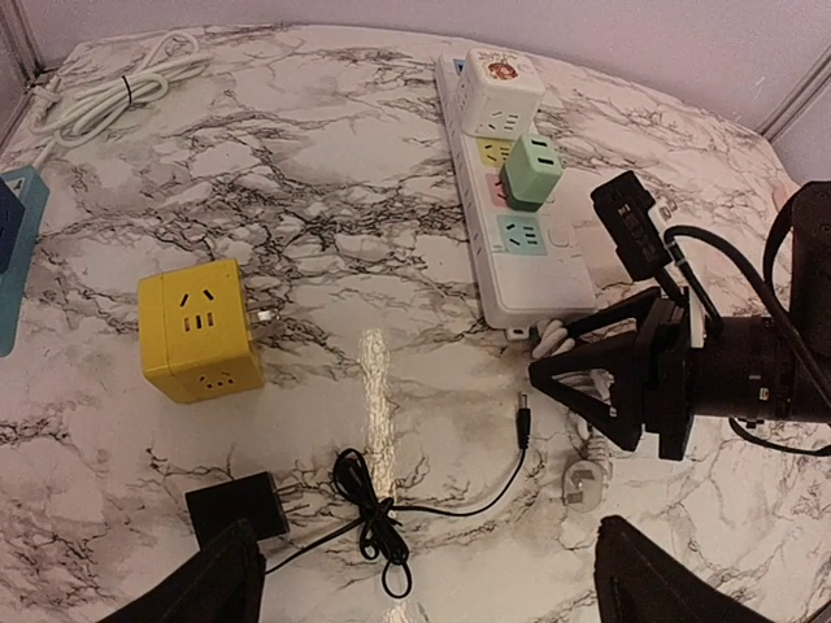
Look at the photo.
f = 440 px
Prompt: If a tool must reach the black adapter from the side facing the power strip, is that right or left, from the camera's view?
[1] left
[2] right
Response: 2

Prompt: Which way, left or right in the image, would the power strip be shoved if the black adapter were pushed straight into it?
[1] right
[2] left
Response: 1

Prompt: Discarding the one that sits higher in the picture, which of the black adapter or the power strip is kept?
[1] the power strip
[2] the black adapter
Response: 2

